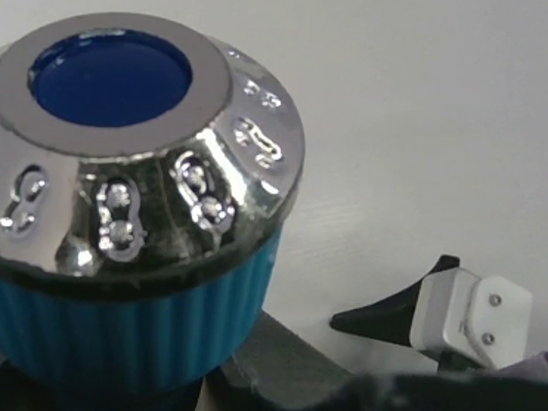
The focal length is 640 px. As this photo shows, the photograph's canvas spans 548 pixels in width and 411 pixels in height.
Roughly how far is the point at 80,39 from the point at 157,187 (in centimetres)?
2.5

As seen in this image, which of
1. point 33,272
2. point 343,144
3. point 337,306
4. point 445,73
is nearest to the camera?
point 33,272

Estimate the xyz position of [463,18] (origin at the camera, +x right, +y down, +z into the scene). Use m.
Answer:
(0.169, -0.172, 0.621)

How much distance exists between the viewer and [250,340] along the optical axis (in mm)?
90

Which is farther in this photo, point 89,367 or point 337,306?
point 337,306

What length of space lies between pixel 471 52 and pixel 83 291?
60.1 centimetres

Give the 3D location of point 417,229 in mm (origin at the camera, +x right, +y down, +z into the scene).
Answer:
(109, 19, 535)

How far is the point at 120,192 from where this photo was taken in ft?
0.209

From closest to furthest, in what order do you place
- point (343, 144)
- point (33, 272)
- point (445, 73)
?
point (33, 272)
point (343, 144)
point (445, 73)

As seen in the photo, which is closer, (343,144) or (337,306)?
(337,306)

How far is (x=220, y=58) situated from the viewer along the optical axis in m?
0.076

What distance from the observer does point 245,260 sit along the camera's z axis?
0.069 meters

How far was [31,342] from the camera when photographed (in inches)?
2.75

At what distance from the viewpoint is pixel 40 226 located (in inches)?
2.45

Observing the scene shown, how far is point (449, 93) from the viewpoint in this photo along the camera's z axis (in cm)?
58.9

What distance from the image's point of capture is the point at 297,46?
53.7 cm

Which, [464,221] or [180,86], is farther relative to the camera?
[464,221]

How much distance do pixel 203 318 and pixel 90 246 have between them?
1.6 centimetres

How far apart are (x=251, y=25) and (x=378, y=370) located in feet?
0.927

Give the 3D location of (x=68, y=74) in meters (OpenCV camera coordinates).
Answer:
(-0.025, -0.016, 0.073)

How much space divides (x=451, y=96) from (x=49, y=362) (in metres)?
0.557

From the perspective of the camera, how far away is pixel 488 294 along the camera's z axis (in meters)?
0.324

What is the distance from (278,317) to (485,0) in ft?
1.231
